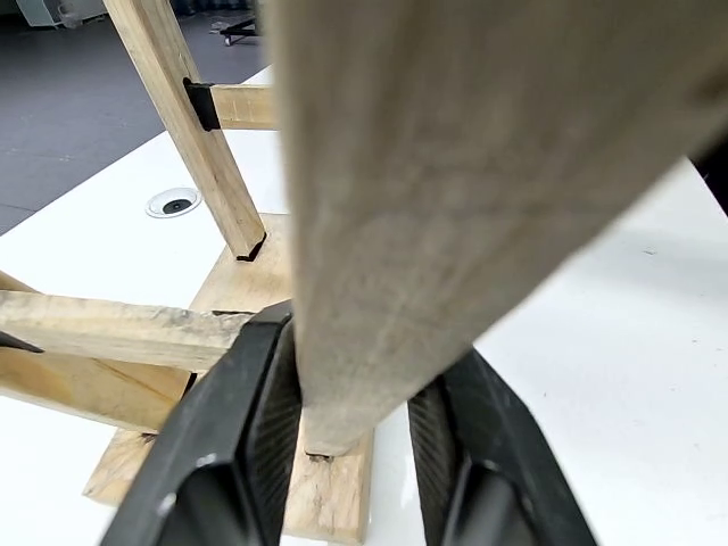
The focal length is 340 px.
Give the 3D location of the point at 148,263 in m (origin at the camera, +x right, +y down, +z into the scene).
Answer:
(-0.200, -0.025, 0.321)

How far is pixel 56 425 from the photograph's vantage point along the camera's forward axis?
0.22 metres

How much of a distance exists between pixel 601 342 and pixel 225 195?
0.950 feet

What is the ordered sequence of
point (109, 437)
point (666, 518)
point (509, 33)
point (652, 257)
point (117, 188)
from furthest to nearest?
point (117, 188)
point (652, 257)
point (109, 437)
point (666, 518)
point (509, 33)

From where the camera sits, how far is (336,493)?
0.573ft

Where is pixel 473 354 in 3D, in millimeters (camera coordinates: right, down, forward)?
(22, 13, 68)

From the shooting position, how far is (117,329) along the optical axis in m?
0.10

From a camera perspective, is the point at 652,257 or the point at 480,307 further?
the point at 652,257

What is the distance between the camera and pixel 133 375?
0.512 ft

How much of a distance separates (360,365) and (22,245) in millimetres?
442

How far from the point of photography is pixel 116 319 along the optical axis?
108mm

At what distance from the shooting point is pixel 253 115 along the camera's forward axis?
0.669 ft

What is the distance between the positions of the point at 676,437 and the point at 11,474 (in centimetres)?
39.0

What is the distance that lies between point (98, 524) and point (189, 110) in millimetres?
236

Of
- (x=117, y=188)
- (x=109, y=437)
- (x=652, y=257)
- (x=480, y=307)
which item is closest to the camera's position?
(x=480, y=307)

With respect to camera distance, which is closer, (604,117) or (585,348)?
(604,117)

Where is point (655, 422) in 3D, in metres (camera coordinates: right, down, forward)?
(0.176, 0.079, 0.207)

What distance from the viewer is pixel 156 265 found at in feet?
1.04

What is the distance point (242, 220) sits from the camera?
0.887 ft

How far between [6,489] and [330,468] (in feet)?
0.62

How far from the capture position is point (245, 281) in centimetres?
27.0

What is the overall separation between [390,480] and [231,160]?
23.6 centimetres
